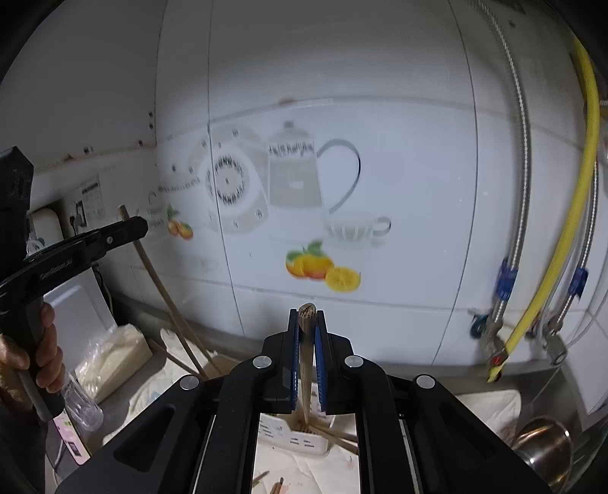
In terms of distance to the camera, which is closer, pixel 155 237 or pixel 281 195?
pixel 281 195

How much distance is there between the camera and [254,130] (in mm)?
252

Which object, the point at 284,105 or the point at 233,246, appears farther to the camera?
the point at 233,246

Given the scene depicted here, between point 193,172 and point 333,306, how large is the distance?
281mm

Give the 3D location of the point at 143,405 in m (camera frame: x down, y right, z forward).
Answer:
(0.305, -0.332, 0.327)

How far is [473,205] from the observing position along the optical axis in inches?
8.11

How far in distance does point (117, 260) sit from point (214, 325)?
14.12 inches

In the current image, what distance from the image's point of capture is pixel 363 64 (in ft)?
0.599

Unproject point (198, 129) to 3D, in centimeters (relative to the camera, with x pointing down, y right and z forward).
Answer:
(-18.4, -14.9, 27.2)

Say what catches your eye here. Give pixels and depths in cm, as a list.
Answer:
- cloth (146, 396): 34.8 cm

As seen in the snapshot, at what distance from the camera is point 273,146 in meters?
0.254

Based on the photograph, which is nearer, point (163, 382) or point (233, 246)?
point (233, 246)

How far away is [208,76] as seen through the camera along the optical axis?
235 millimetres

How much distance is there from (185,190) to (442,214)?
0.356m

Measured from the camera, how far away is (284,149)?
25.2 cm

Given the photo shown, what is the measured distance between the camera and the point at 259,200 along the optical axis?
28.9 centimetres

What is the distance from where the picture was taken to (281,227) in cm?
29.4

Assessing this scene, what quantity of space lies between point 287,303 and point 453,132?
0.315 m
